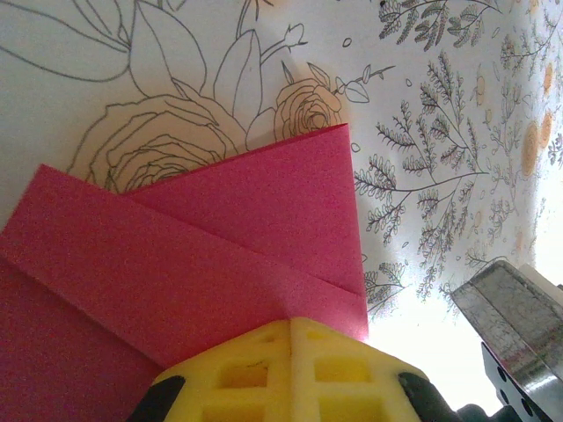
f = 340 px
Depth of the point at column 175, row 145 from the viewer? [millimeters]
68 mm
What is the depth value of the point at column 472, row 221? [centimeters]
18.1 cm
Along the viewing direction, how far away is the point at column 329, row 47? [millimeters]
92 mm
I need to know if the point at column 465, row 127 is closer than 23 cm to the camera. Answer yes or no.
yes
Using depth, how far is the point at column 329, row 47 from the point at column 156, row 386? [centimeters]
8.9 cm
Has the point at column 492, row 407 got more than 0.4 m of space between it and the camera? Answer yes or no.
no
